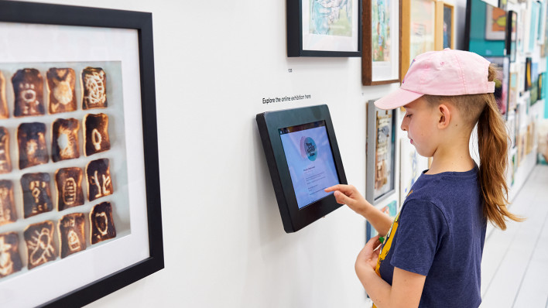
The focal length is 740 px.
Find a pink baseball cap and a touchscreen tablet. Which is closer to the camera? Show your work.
Pink baseball cap: at (441, 77), depth: about 157.0 cm
Touchscreen tablet: at (302, 162), depth: about 179.8 cm
Depths: 157.0 < 179.8
Closer to the camera: pink baseball cap
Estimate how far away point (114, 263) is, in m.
1.349
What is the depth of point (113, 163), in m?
1.334
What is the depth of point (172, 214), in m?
1.466
